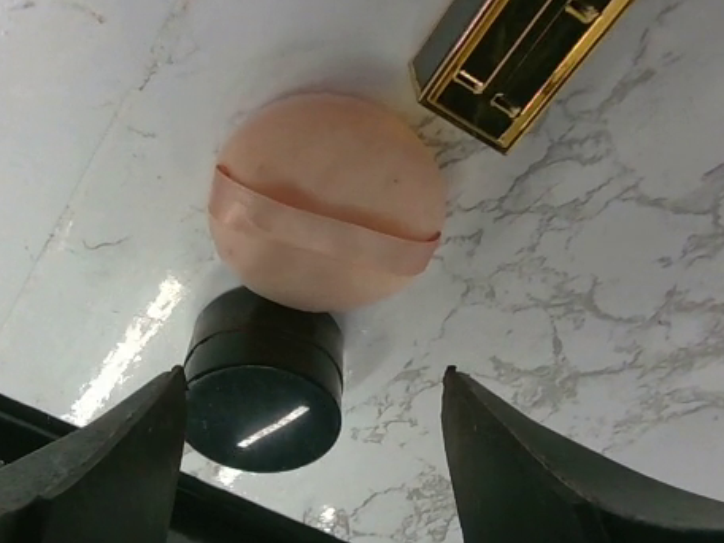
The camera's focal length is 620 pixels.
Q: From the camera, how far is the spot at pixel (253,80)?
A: 14.2 cm.
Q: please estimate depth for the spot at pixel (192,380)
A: 15.6 cm.
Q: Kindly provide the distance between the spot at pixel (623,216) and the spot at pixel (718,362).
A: 6.9 cm.
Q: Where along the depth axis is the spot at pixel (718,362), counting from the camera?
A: 19.9 cm.
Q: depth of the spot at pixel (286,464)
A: 17.3 cm.
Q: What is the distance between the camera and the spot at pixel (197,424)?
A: 16.3 cm.
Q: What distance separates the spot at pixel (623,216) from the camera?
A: 16.6 cm.
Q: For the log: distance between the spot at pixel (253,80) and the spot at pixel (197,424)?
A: 8.9 cm.
